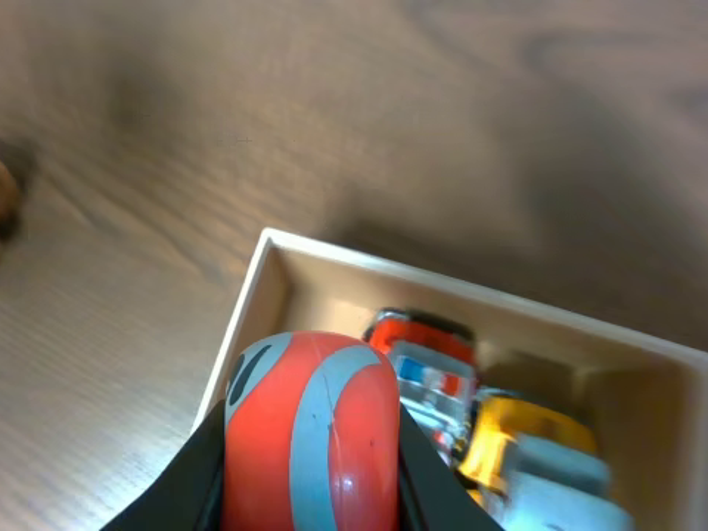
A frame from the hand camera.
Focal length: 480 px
**Calculate the distance from the spot at pixel (428, 342) to the spot at pixel (3, 185). Measure in mm.**
283

**Compute the depth of the spot at pixel (373, 87) in camera coordinates. Measure in mm.**
340

**Measure the straight-line distance from the spot at pixel (117, 149) to the spot at pixel (92, 368). Measure in mm.**
150

**What's the as-the-crow-flies distance from the spot at pixel (208, 102) to the spot at pixel (373, 87)? Measure in mm.**
118

